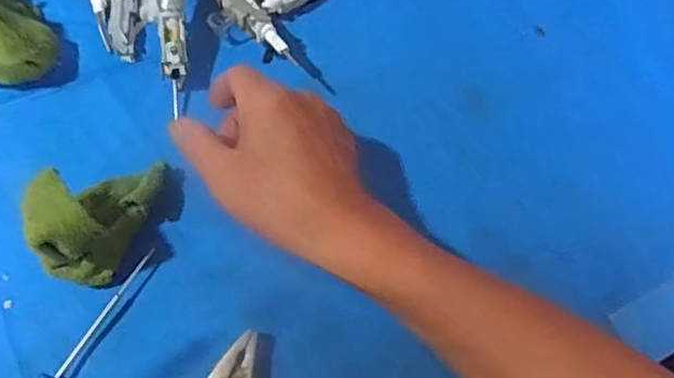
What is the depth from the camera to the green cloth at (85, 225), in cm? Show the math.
Opposite edges: (21, 196), (161, 196)
Physical size parallel to the image plane ~ 8.8 cm
Apparent size = 161 - 21 = 140 px
Focal length ~ 610 px
Distance = focal length * physical size / apparent size = 610 * 8.8 / 140 = 38.3 cm
